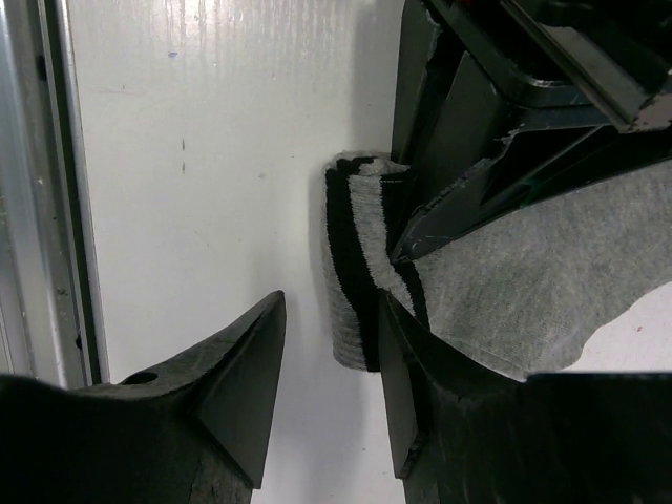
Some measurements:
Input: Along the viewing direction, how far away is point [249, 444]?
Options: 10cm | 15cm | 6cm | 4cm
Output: 10cm
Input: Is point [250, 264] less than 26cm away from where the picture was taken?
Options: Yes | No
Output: Yes
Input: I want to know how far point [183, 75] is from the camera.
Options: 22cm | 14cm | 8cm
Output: 14cm
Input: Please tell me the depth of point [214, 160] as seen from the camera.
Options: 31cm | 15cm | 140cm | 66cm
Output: 15cm
